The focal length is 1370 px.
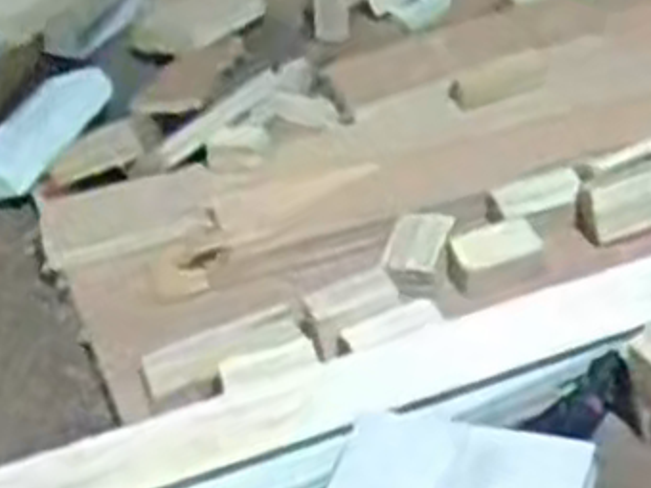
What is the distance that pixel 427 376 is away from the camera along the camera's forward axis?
1.956ft

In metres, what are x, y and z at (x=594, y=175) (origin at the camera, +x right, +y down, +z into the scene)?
(0.134, -0.035, 0.676)

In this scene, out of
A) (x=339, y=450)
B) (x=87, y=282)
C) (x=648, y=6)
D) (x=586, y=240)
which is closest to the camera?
(x=339, y=450)

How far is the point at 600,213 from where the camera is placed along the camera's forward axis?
0.668m

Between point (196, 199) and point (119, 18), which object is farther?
point (119, 18)

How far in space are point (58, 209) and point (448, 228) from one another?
0.740 feet

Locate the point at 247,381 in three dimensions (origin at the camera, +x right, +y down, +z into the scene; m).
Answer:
(-0.033, 0.059, 0.596)

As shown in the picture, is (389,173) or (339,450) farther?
(389,173)

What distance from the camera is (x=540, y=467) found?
1.765 ft

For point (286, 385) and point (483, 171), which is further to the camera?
point (483, 171)

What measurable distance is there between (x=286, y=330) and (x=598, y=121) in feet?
0.757

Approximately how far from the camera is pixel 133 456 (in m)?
0.580

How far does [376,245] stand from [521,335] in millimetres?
124

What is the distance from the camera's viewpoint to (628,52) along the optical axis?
76.6cm

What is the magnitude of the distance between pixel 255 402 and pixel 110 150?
0.761 ft

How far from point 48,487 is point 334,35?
423 mm

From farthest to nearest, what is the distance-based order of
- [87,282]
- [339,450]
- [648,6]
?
[648,6]
[87,282]
[339,450]

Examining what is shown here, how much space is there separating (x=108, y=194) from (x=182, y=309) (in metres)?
0.104

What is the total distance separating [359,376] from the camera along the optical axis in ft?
1.955

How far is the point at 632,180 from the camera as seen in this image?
66.9 cm

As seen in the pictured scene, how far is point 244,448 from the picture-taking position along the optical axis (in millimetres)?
585

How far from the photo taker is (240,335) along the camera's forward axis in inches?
25.61

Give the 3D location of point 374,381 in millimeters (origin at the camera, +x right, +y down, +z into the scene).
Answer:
(21, 60, 594)
